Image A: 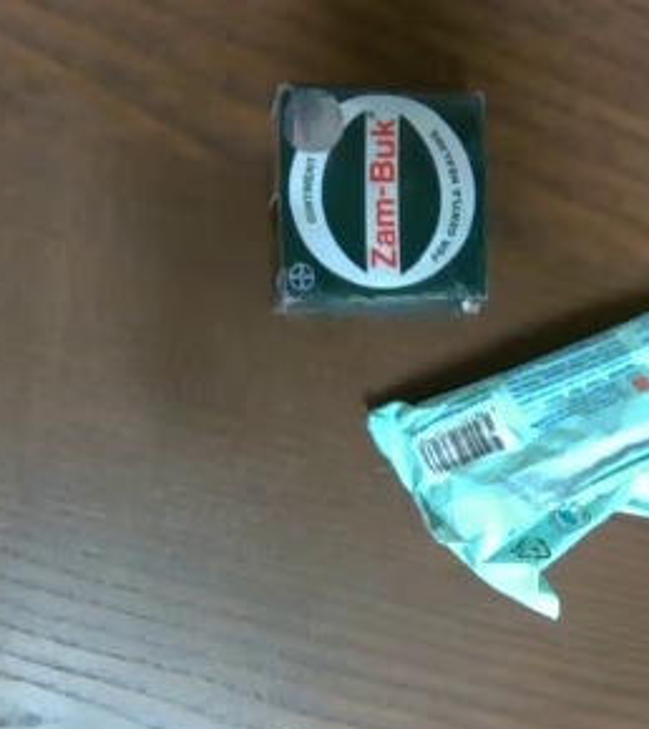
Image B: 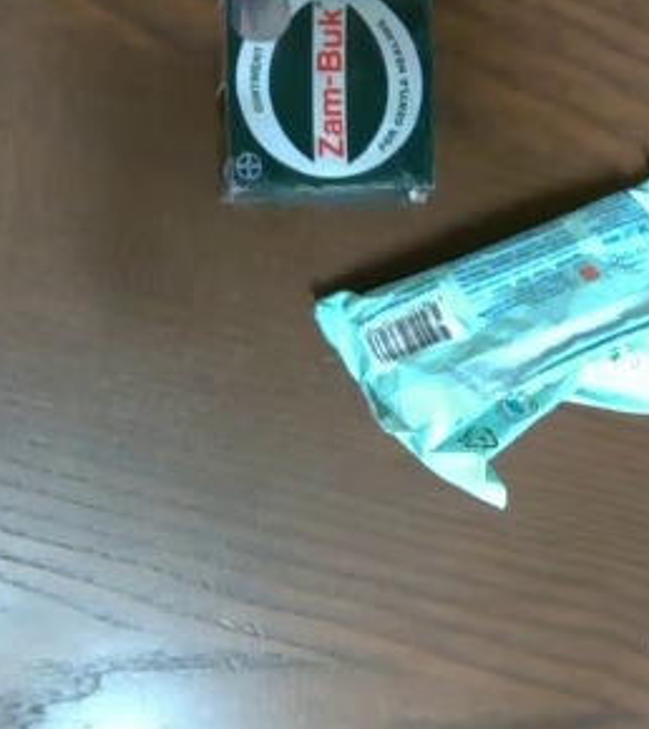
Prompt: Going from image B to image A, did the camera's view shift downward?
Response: No.

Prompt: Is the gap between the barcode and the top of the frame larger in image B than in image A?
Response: No.

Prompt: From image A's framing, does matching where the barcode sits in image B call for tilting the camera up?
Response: No.

